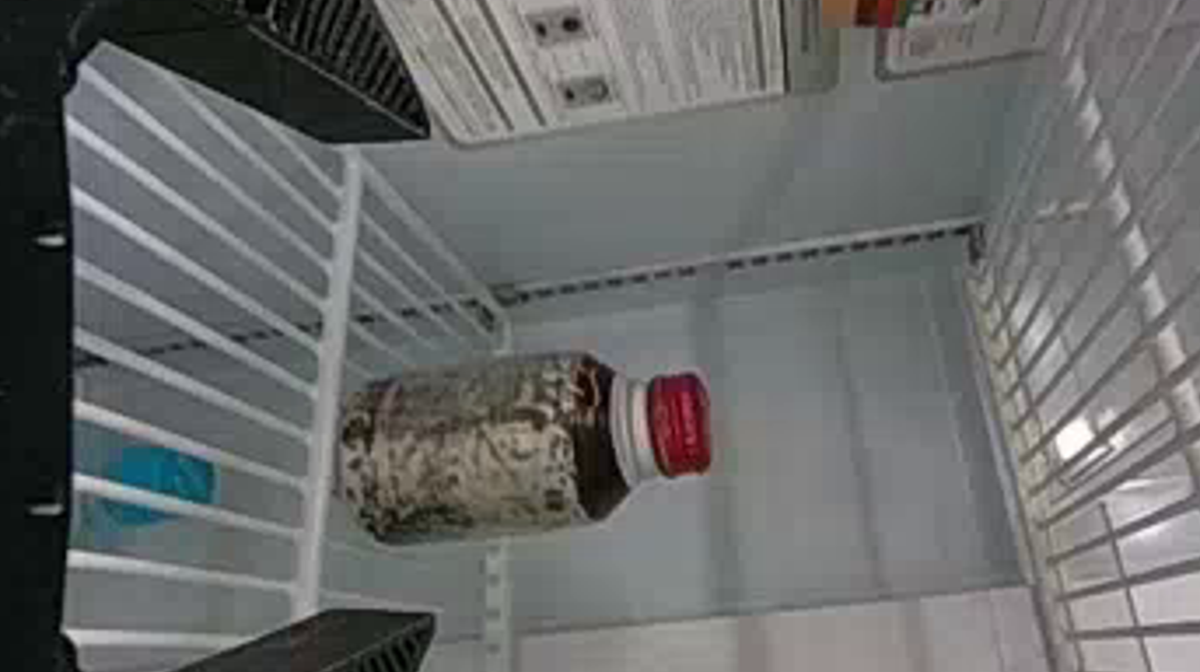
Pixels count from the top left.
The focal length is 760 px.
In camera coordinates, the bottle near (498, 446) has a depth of twenty-six centimetres.
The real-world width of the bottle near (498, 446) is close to six centimetres.
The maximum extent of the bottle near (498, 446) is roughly thirteen centimetres.
